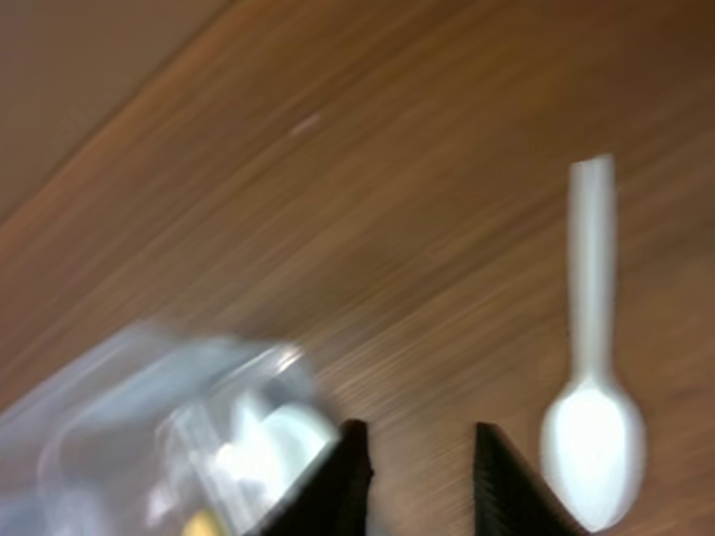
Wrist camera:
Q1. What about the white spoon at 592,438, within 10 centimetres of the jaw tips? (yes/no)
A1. no

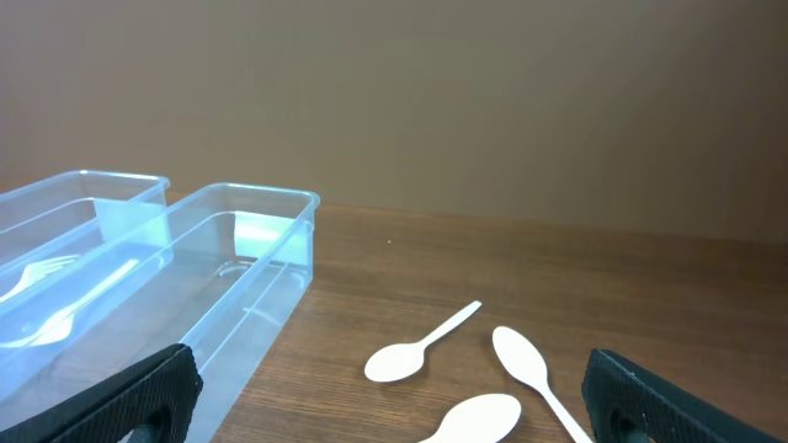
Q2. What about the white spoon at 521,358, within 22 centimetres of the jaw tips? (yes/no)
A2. no

